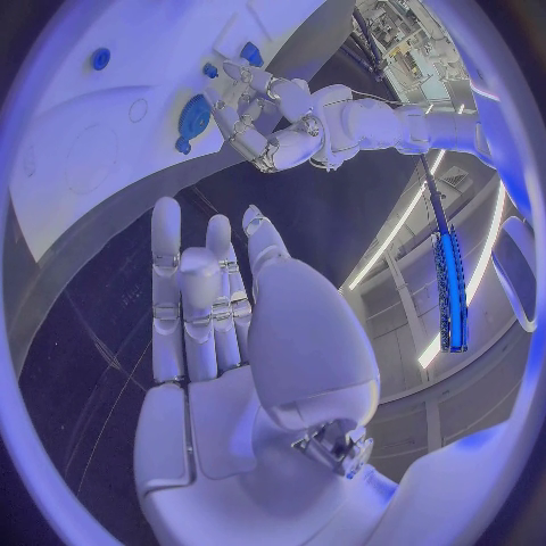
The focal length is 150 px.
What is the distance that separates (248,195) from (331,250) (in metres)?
0.634

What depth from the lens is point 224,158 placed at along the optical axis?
1.354ft

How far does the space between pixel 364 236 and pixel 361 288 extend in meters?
2.133

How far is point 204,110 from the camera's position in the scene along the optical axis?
16.9 cm

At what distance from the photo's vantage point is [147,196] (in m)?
0.205

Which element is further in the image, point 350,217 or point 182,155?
point 350,217

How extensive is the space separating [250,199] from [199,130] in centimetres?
67.3

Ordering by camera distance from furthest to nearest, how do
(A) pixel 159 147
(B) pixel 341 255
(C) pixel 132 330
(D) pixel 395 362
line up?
(D) pixel 395 362
(B) pixel 341 255
(C) pixel 132 330
(A) pixel 159 147

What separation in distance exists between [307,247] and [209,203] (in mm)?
659

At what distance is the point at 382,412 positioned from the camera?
116.5cm

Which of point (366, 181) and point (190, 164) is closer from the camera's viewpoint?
point (190, 164)

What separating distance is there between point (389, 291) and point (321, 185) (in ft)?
7.949

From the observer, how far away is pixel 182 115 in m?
0.156

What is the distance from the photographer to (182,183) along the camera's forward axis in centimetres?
29.2

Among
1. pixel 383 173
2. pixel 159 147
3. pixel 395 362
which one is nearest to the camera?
pixel 159 147

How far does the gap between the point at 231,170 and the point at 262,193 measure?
20.3 centimetres

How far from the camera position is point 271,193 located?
0.832m

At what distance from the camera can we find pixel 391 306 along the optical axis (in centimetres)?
206.4

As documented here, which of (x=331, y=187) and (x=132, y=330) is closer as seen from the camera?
(x=132, y=330)

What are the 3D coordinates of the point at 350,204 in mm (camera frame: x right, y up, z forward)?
(518, 340, 838)

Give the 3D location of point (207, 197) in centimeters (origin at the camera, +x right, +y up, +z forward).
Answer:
(-34.2, 34.4, 80.0)

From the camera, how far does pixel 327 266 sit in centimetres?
109.3

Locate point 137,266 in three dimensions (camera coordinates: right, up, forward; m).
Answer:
(-0.583, 0.021, 0.541)
